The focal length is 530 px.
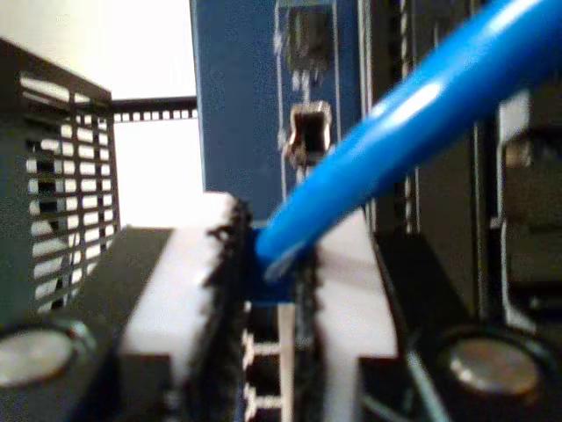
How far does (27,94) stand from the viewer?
1.242ft

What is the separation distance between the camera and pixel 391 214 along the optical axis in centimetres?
14.3

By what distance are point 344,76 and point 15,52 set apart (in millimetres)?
296

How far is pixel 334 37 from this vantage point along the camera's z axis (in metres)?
0.15

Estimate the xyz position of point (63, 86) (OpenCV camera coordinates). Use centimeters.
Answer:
(-18.3, -10.0, 44.0)

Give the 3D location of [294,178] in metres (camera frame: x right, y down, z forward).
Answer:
(0.002, -0.009, 0.154)

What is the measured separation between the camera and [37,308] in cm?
37.7

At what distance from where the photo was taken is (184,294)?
75 mm

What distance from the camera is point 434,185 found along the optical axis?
0.14 m

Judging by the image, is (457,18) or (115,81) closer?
(457,18)

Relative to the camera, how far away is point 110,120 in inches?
21.94

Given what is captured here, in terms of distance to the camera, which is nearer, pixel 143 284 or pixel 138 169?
pixel 143 284

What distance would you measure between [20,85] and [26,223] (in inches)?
3.70

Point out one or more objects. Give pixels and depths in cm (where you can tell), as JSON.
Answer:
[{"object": "bright-blue cable", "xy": [421, 115]}, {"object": "small metal-rimmed port", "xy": [309, 131], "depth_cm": 15.5}]

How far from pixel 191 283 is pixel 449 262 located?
0.09m

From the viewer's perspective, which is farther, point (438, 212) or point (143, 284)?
point (438, 212)

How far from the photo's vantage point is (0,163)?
34.0 cm
